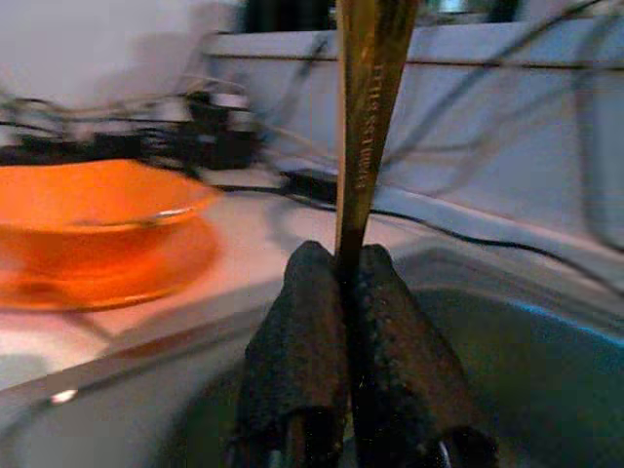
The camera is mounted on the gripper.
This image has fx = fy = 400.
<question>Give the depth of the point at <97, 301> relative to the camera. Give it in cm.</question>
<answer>It's 25.7 cm away.</answer>
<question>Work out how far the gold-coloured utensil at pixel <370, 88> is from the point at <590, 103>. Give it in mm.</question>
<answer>About 371 mm apart.</answer>
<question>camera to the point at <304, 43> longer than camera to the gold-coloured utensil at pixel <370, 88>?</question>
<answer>Yes.</answer>
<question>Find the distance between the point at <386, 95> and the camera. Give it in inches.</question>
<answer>About 2.7 in.</answer>
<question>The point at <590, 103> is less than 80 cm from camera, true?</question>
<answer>Yes.</answer>
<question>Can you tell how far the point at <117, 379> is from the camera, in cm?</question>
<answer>20.3 cm.</answer>
